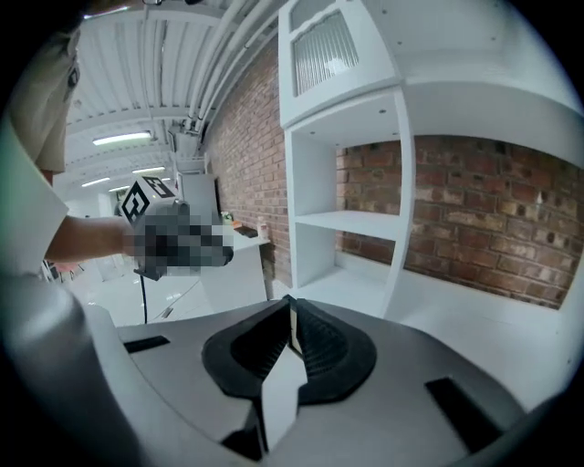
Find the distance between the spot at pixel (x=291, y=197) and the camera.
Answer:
approximately 383 millimetres
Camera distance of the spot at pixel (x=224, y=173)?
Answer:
approximately 1687 millimetres
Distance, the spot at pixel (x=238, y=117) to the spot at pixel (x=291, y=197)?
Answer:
approximately 1484 millimetres
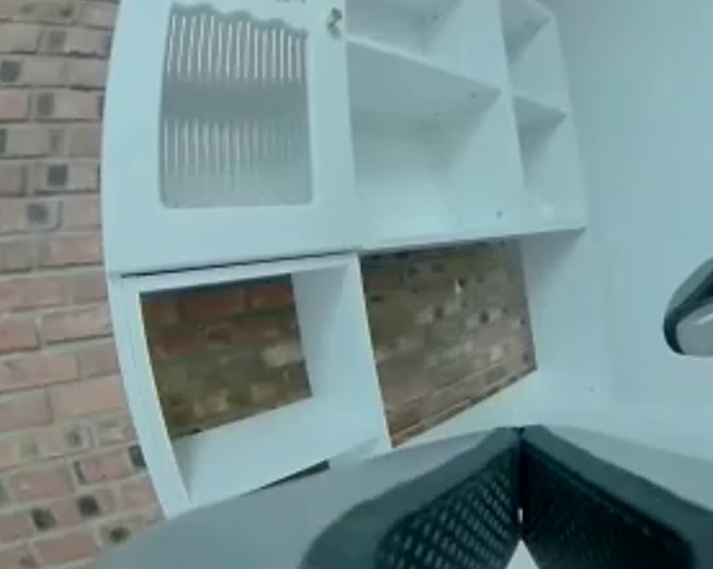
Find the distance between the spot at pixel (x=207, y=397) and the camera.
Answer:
approximately 763 millimetres
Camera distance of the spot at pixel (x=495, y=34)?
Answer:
approximately 755 millimetres
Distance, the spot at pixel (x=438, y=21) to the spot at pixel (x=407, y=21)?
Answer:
approximately 86 millimetres
